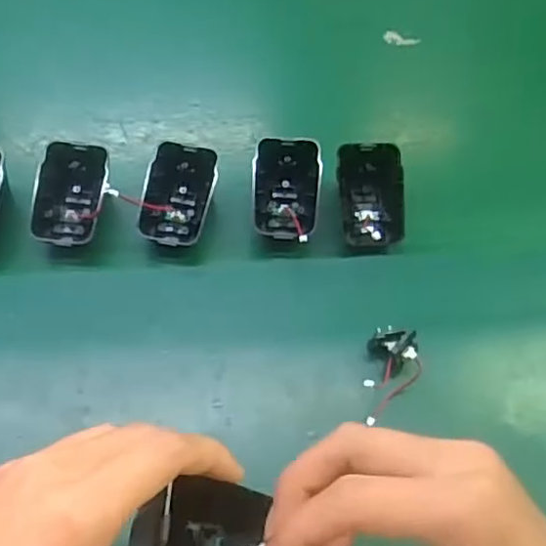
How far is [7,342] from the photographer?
0.38m

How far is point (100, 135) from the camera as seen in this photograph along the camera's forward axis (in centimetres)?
47.4

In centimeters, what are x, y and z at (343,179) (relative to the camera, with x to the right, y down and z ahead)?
(4.7, -6.3, 42.5)

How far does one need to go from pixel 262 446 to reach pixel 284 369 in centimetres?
4.9

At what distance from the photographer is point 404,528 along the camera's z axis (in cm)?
21.3

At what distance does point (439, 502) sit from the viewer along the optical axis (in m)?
0.21

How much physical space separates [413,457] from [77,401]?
0.674 feet

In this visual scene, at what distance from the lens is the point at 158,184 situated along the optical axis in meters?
0.42

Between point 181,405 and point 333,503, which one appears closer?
point 333,503

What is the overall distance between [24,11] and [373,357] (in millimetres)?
659

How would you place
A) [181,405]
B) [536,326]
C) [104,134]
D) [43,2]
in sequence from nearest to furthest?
[181,405] < [536,326] < [104,134] < [43,2]

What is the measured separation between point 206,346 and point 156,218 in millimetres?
94

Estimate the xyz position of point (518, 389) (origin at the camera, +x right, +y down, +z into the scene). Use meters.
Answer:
(0.150, 0.071, 0.390)

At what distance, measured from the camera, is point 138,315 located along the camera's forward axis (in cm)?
39.3

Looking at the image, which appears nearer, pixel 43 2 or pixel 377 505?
pixel 377 505

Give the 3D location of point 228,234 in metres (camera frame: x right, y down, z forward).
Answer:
(-0.033, -0.028, 0.460)

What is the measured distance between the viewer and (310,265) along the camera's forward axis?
0.43 metres

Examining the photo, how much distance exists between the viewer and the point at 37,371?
0.37 metres

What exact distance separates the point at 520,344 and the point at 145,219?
25.2 cm

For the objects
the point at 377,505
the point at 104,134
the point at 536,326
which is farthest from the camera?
the point at 104,134

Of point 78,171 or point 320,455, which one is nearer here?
point 320,455

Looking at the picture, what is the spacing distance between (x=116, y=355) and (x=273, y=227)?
0.13m

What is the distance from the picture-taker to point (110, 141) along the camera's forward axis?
0.47 m
